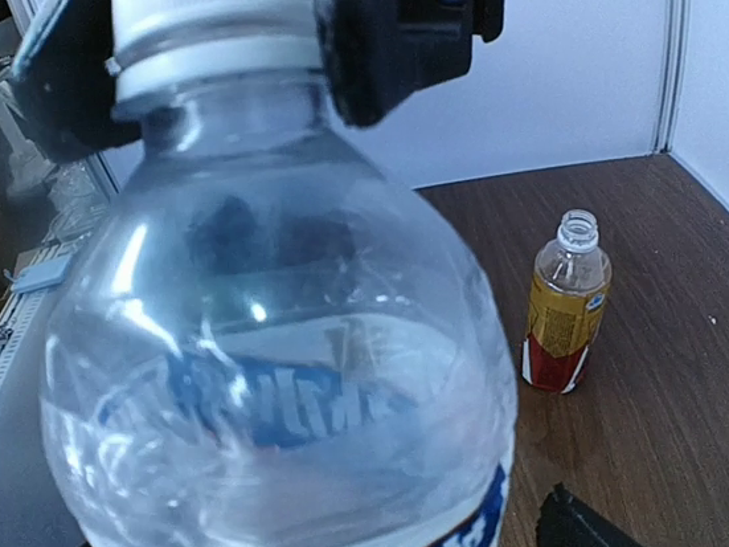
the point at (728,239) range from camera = 49.5 centimetres
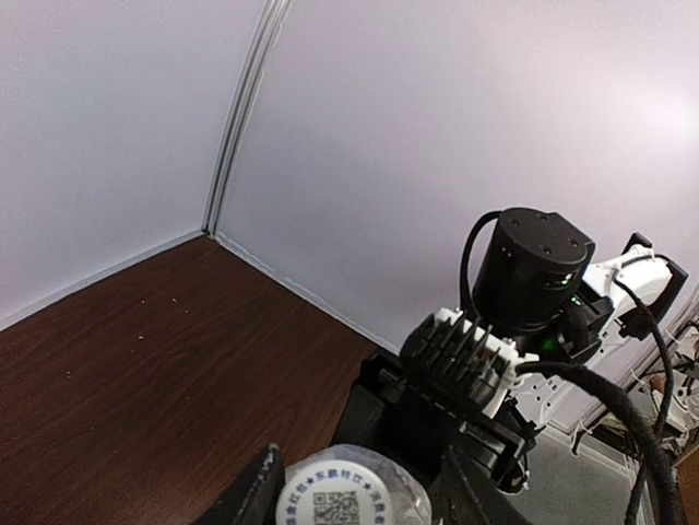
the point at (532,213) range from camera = 20.4 centimetres
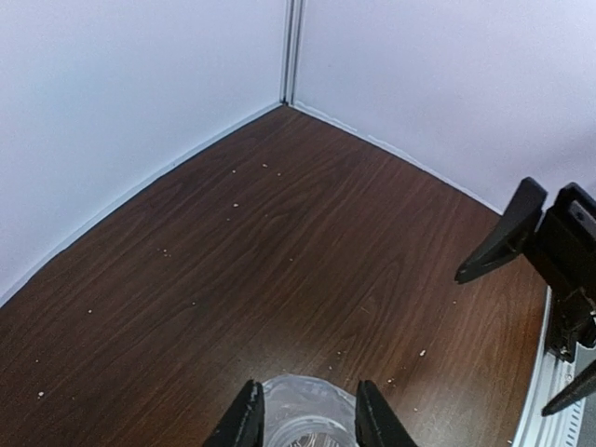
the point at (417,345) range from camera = 37.7 centimetres
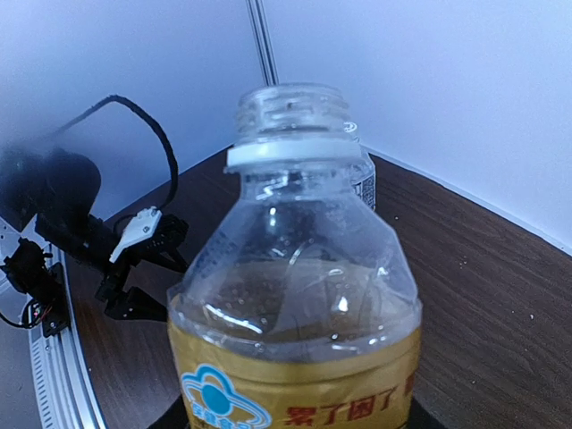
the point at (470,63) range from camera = 39.3 centimetres
